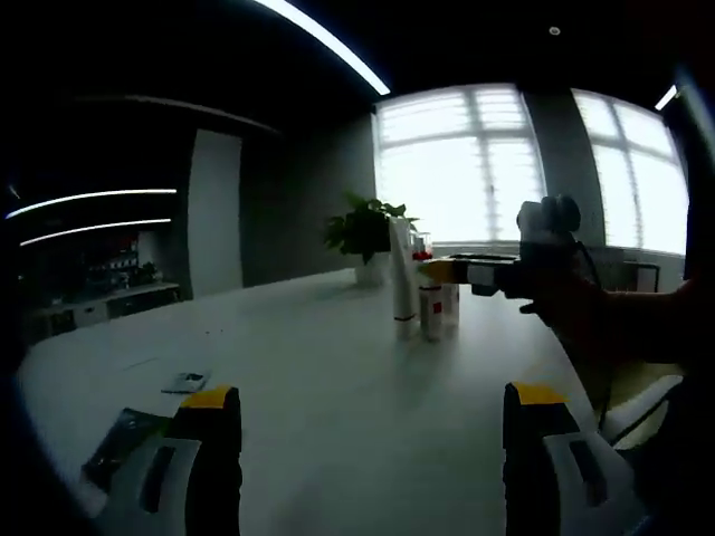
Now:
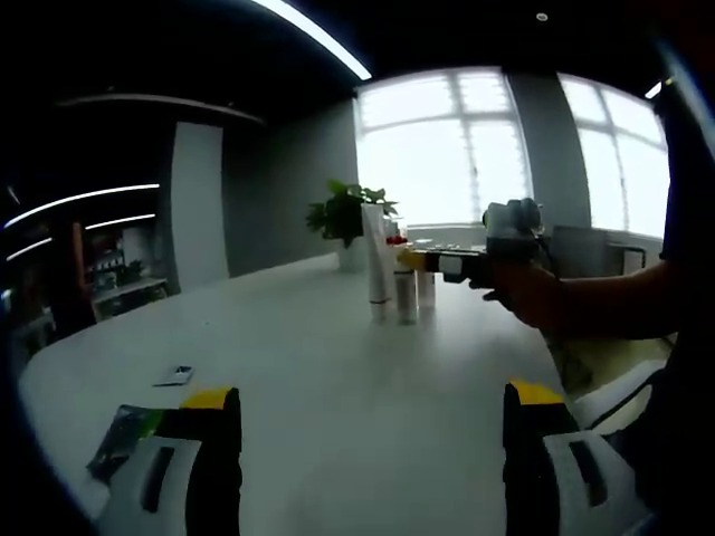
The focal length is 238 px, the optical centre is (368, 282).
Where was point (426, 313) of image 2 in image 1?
[450, 330]
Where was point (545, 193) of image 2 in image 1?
hidden
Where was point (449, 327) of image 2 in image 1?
[471, 346]
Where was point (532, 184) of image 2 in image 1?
hidden
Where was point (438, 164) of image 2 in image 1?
[455, 182]
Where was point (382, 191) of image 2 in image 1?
[403, 207]
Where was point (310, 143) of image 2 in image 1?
[328, 157]
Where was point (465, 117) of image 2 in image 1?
[482, 135]
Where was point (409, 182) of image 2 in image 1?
[426, 199]
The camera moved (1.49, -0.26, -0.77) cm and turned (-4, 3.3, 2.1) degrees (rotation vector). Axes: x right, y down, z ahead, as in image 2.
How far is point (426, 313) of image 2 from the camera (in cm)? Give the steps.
Same point in image 1: (450, 330)
Lens distortion: small
Without the rotation = (450, 330) rotated by (4, -3.3, -2.1) degrees = (435, 310)
Shift in x = 435 - 426 = 9 px, too small to triangulate
Depth ≈ 40.6 cm
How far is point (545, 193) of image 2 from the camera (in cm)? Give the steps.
Same point in image 1: hidden, so can't triangulate
Depth ≈ 161.6 cm
